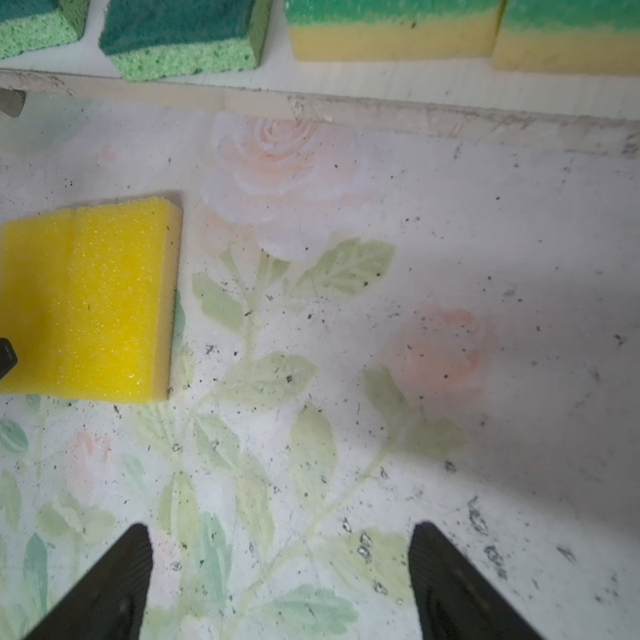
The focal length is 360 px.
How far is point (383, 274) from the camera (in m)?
0.184
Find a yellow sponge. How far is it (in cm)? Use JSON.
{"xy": [86, 265], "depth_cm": 22.6}
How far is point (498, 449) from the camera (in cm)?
15.9
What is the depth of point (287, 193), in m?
0.208
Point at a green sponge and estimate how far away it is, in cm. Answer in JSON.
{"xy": [11, 28], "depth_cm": 18.4}
